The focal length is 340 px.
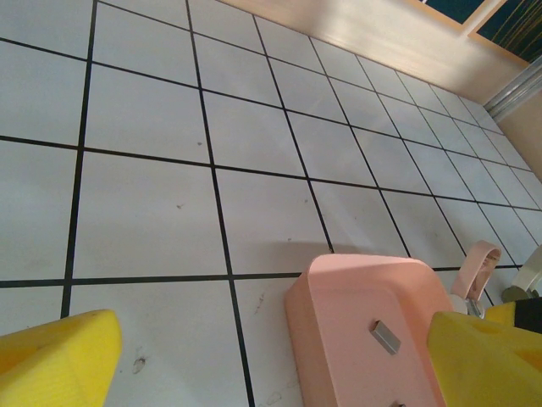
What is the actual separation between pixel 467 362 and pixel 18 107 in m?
0.292

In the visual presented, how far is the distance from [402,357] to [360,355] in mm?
43

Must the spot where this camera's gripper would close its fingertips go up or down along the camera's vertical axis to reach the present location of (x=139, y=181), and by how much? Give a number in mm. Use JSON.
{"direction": "up", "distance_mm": 51}

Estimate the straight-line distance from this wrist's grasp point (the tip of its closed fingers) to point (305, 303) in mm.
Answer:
127

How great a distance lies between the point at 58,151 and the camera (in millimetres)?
229

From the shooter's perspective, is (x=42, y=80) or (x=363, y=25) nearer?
(x=42, y=80)

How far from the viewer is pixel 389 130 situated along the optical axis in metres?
0.480

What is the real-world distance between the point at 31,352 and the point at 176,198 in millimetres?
187

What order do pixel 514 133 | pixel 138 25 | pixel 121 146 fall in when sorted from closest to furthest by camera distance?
pixel 121 146 → pixel 138 25 → pixel 514 133

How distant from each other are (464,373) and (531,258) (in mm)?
360

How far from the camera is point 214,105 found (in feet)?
1.091

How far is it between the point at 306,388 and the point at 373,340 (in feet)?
0.262

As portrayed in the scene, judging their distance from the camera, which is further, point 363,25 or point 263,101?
point 363,25

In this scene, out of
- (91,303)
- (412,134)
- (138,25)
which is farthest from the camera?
(412,134)

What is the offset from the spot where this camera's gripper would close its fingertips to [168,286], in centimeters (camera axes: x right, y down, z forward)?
(-6.6, 1.7, 11.9)

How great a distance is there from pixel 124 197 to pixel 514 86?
86.9 cm

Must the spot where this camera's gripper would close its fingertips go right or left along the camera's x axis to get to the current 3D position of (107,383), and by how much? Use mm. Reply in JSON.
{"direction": "left", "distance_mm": 45}

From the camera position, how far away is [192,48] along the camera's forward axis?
0.369 metres

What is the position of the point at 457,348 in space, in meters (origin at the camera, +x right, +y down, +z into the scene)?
(0.046, 0.035, 0.081)

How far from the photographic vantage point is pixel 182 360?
0.632 ft

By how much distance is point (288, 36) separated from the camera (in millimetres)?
498

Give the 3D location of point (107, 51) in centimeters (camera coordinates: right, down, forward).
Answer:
(-14.9, -14.2, 30.6)

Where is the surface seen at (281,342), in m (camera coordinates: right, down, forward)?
(0.008, 0.093, 0.227)

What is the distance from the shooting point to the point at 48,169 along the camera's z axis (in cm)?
21.9

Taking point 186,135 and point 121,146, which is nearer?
point 121,146

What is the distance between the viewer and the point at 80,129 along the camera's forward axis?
0.247 meters

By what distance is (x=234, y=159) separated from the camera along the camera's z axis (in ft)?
0.995
